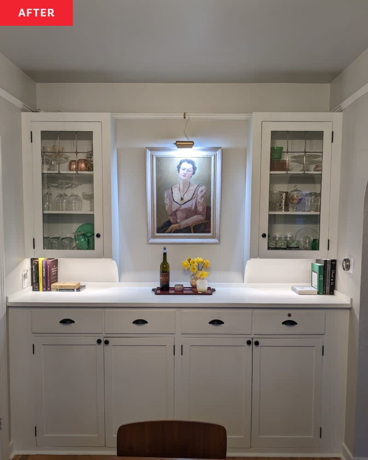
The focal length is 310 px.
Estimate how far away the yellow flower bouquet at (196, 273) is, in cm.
259.9
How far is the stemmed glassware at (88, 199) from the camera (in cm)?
248.4
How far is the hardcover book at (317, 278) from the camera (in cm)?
251.2
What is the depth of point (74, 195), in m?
2.504
